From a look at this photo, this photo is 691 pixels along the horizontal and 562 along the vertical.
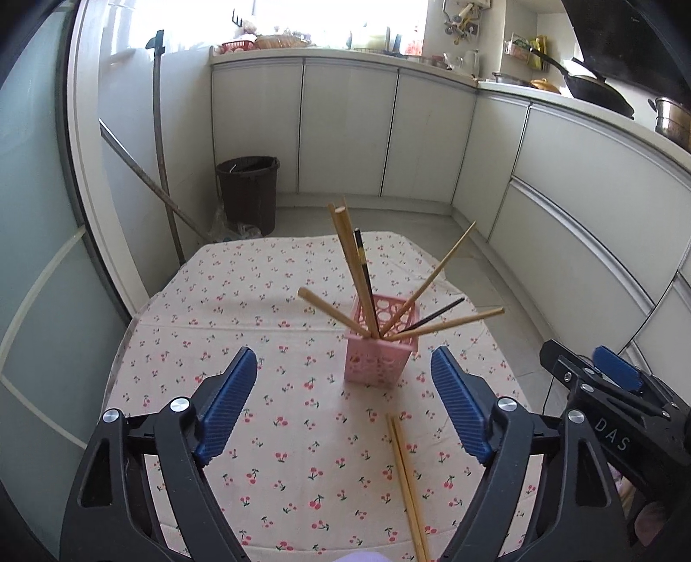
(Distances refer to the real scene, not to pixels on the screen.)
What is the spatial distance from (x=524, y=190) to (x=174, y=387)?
111.7 cm

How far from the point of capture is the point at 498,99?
787 millimetres

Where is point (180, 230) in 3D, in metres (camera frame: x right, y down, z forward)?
(-0.564, -0.179, 0.778)

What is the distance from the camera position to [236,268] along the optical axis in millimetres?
481

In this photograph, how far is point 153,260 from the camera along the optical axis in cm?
61.1

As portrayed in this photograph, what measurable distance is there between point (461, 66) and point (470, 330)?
1600 millimetres

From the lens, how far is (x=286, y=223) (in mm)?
1152

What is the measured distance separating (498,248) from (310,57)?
1105mm

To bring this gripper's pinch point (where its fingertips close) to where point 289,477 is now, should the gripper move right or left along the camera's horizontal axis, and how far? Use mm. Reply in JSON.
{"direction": "left", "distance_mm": 60}

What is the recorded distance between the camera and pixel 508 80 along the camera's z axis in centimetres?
76.2

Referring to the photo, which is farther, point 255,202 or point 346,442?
point 255,202

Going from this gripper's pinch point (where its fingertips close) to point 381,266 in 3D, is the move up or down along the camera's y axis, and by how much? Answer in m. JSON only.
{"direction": "up", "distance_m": 0.065}

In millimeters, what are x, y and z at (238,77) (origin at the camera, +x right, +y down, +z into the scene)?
(-444, -853, 800)

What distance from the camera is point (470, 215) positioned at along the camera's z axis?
1.16 meters

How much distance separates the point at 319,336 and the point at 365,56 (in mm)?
1092

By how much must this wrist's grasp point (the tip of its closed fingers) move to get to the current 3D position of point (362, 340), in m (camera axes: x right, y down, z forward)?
(0.017, 0.025, 0.136)

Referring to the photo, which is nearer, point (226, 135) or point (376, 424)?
point (376, 424)

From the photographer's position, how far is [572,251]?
583 millimetres

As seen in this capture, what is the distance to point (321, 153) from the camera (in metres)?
1.09

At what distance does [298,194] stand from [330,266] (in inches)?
32.85

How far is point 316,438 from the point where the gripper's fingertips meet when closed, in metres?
0.20

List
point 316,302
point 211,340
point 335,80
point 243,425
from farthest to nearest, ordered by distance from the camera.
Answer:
point 335,80
point 211,340
point 243,425
point 316,302

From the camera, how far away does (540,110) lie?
0.59 m

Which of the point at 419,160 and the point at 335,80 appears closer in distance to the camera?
the point at 335,80

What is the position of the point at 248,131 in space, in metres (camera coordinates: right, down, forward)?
(-0.422, -0.656, 0.969)

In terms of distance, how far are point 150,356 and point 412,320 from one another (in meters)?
0.38

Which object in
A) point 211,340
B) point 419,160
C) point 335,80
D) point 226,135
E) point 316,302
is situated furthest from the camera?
point 419,160
